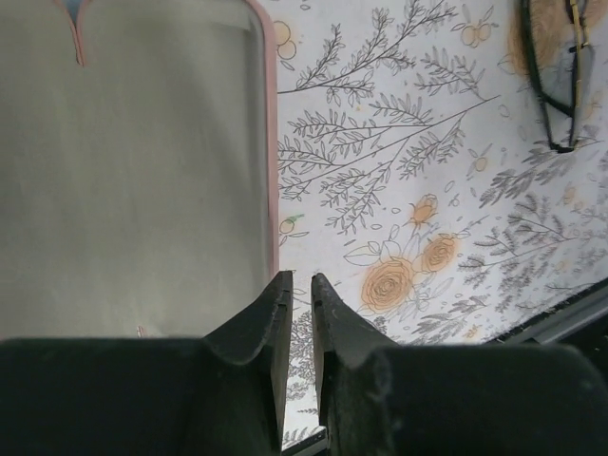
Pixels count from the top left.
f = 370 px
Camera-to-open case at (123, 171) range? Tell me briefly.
It's about 0.153 m away.
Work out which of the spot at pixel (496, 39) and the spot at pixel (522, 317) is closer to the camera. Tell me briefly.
That's the spot at pixel (496, 39).
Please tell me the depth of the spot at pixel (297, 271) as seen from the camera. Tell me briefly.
0.218 m.
